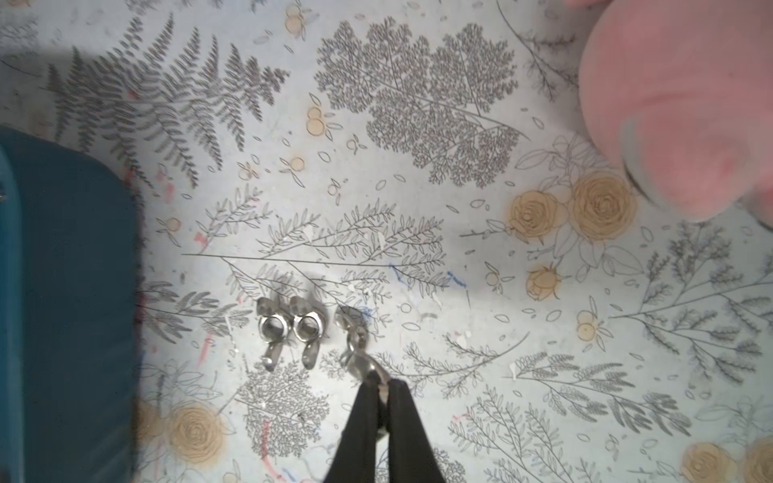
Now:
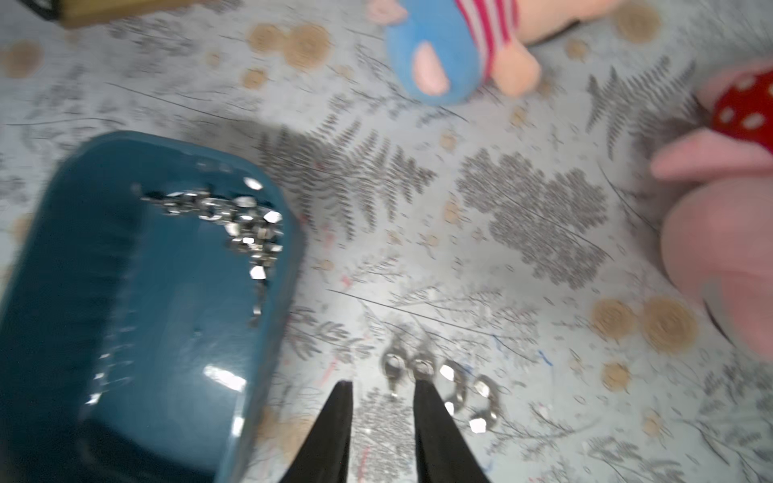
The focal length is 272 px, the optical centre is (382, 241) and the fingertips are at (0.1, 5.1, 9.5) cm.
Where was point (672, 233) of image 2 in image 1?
[586, 77]
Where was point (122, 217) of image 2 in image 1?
out of view
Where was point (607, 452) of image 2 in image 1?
[539, 370]
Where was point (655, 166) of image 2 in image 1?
out of view
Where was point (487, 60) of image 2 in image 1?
out of view
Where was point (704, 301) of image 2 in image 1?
[623, 159]
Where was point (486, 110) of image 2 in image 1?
out of view
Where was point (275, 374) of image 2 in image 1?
[144, 365]
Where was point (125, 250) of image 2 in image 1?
out of view
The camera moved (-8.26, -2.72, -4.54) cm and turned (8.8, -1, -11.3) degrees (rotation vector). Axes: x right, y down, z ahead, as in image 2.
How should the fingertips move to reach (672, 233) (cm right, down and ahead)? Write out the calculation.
Same point in image 1: (586, 77)
Lens distortion: small
Without the rotation = (586, 77) rotated by (-8.8, 1, 11.3) degrees = (603, 167)
Parallax in x = 603 - 672 = -69 px
Pixels from centre = 603 - 382 = 221 px
Depth = (focal length · move right - pixels from centre · move ahead) / parallax = (272 · (-8.26) - 221 · (-4.54)) / (-69) = (-2246.72 - (-1003.34)) / (-69) = -1243.38 / (-69) = 18.0 cm
Right of the camera = (x - centre x) · depth / focal length = (672 - 382) · 18.0 / 272 = 19.2 cm
Down from the camera = (y - centre y) · depth / focal length = (233 - 241) · 18.0 / 272 = -0.5 cm
From the fingertips = (right, down, depth) - fingertips = (19.2, -0.5, 18.0) - (0.1, 5.1, 9.5) = (19.1, -5.6, 8.5) cm
Between the fingers? no
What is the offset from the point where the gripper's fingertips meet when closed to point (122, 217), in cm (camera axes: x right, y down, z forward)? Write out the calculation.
Same point in image 1: out of view, so can't triangulate
Estimated depth ≈ 21.1 cm
Right of the camera = (x - centre x) · depth / focal length = (122 - 382) · 21.1 / 272 = -20.2 cm
Down from the camera = (y - centre y) · depth / focal length = (217 - 241) · 21.1 / 272 = -1.9 cm
From the fingertips = (right, down, depth) - fingertips = (-20.2, -1.9, 21.1) - (0.1, 5.1, 9.5) = (-20.3, -7.0, 11.6) cm
Between the fingers? no
